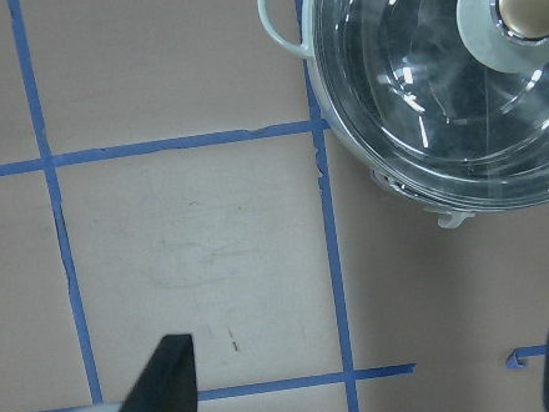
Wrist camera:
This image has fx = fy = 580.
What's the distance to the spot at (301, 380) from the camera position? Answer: Maybe 55.0cm.
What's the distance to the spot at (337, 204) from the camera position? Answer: Maybe 51.9cm.
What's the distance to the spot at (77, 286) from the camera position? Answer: Maybe 54.8cm.
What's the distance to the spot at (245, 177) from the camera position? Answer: Maybe 52.1cm.
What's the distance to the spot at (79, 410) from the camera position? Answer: Maybe 55.8cm.
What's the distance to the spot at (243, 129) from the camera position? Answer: Maybe 51.3cm.
